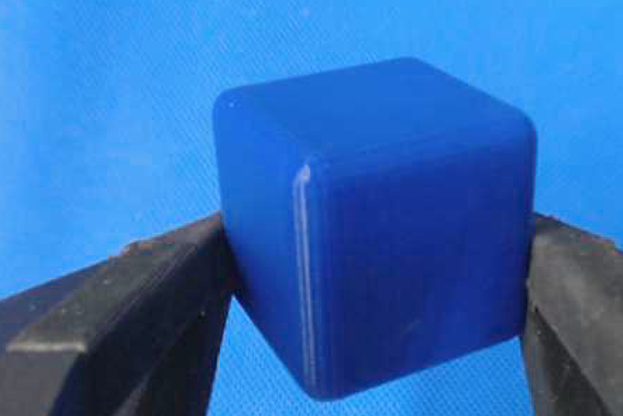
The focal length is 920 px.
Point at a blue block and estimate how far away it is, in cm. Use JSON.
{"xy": [379, 181], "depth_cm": 11.8}
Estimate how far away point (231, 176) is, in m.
0.143
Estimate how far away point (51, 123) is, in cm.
23.1
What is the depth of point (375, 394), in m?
0.214
